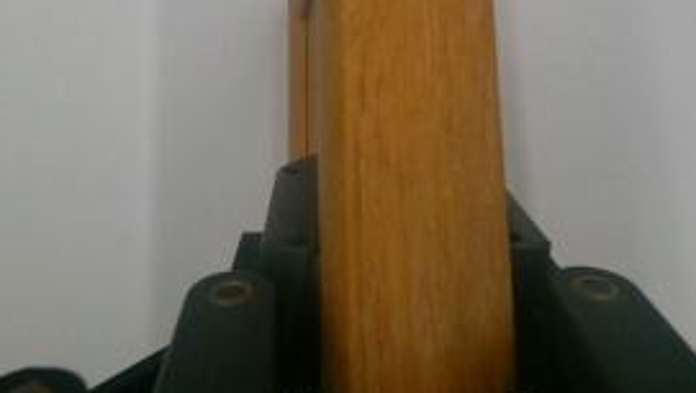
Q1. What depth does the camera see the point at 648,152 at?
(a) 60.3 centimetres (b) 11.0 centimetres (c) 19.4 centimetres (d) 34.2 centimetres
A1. c

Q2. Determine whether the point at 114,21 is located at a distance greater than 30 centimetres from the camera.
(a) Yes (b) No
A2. b

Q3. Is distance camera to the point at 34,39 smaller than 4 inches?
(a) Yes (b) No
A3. b

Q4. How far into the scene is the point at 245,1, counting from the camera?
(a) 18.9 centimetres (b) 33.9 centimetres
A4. a

